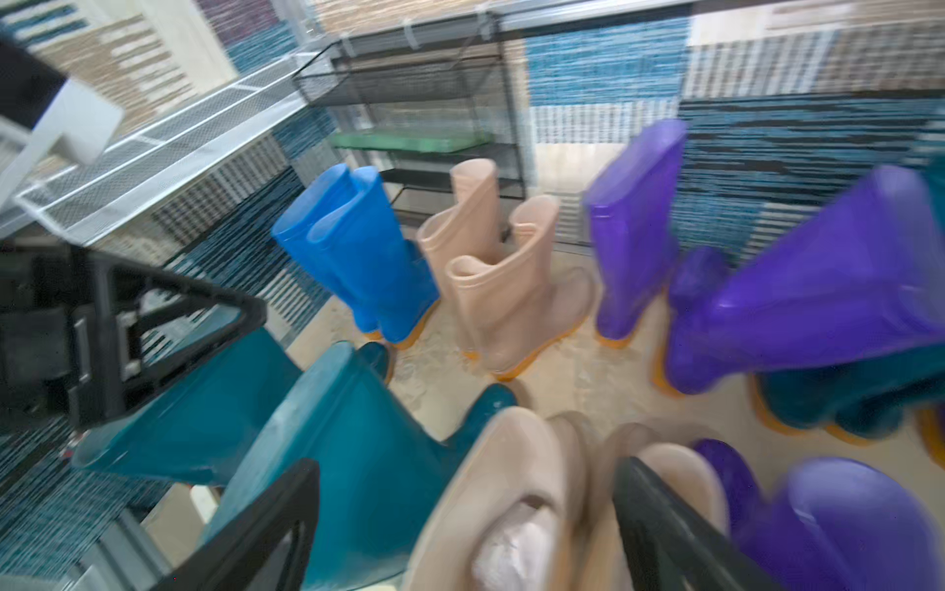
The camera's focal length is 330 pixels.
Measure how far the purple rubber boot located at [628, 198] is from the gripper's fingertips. About 32.3 centimeters straight-line.
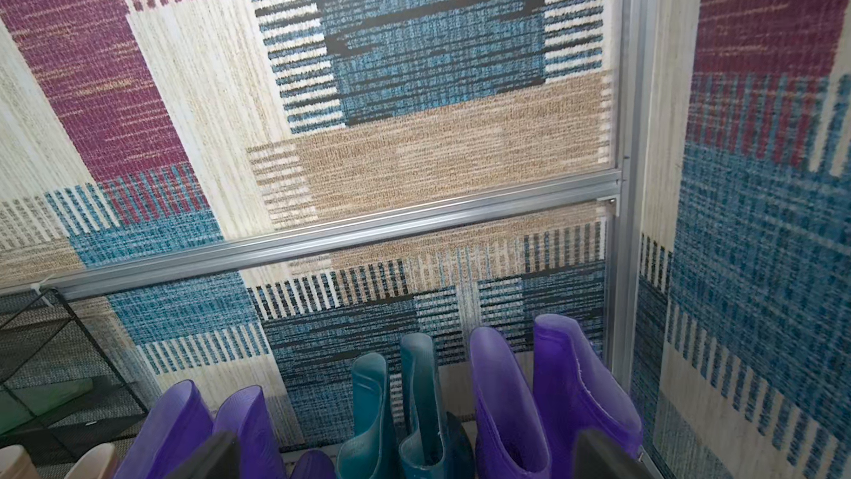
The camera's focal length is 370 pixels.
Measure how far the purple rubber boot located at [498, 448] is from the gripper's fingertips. About 25.5 centimeters straight-line.
